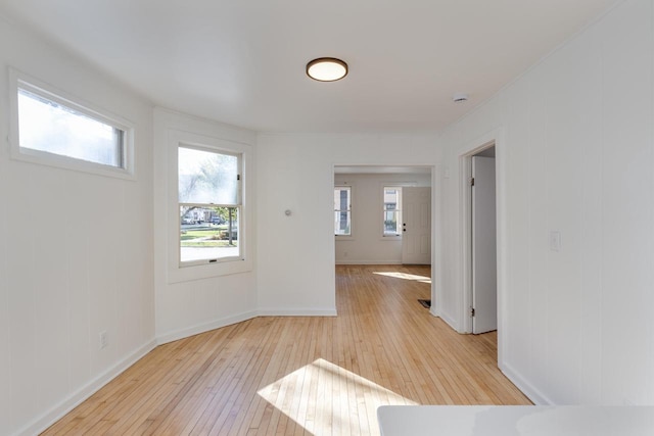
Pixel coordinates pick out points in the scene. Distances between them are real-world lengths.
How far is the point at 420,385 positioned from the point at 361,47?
2.43 meters

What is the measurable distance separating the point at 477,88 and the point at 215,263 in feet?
10.3

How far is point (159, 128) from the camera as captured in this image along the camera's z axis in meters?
3.02

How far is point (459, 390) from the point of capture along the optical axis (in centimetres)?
223

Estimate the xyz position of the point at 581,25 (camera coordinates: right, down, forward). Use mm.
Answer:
(1396, -1057, 1643)

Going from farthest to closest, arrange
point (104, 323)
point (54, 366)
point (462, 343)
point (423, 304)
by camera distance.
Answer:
point (423, 304) → point (462, 343) → point (104, 323) → point (54, 366)

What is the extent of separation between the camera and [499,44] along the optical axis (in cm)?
184

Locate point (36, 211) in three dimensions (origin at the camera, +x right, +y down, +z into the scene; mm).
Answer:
(-1742, -37, 1798)

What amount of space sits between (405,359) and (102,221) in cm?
279

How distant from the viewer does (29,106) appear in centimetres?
183

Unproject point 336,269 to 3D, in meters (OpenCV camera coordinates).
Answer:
(0.24, 1.25, 7.32)

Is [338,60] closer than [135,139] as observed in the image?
Yes

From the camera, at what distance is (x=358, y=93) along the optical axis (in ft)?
8.50

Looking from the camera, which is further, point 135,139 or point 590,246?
point 135,139

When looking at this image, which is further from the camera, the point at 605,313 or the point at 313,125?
the point at 313,125

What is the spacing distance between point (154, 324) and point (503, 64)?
3.77m

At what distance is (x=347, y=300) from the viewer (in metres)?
4.65

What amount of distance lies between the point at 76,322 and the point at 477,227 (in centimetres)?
362

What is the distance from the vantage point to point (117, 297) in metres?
2.47

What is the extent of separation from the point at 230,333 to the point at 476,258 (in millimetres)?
2839

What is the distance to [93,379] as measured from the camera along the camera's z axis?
7.25 ft

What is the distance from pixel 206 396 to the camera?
217 centimetres

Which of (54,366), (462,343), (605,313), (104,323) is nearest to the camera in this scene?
(605,313)
